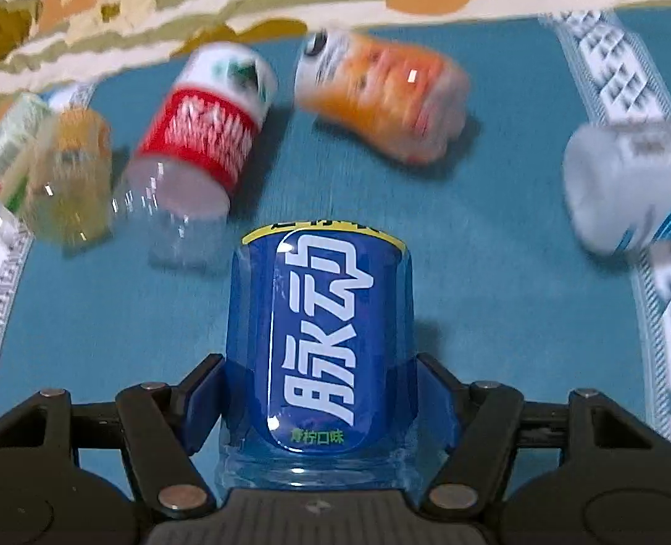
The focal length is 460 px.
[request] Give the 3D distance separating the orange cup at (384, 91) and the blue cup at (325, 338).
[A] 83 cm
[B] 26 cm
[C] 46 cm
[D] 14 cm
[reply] [D]
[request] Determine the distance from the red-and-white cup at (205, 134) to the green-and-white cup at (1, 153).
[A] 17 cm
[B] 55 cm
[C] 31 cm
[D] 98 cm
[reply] [A]
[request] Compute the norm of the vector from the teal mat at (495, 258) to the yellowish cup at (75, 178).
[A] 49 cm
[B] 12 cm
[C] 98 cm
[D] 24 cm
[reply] [D]
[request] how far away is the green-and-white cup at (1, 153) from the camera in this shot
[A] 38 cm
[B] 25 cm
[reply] [B]
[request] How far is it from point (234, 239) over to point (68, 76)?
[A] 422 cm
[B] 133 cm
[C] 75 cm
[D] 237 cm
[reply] [C]
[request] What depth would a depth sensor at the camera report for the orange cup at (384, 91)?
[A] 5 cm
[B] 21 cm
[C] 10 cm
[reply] [B]
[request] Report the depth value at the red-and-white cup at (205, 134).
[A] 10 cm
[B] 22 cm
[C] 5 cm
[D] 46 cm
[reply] [B]
